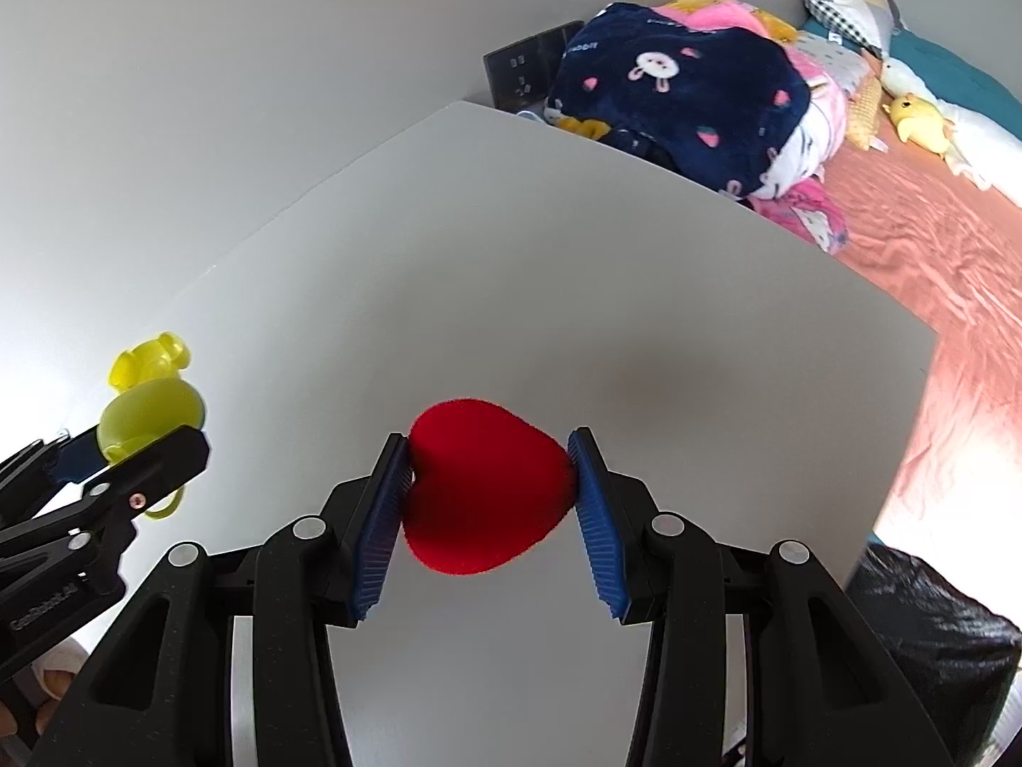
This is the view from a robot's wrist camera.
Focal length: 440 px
**Question:** Sweeping your eyes across from the right edge, would the yellow toy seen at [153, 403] be seen after or before the midpoint?
**Answer:** After.

**Question:** To list the red felt heart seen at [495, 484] ahead of the yellow toy when naming things across the image from one edge to the other, which edge, right or left, do you begin at?
**Answer:** Right.

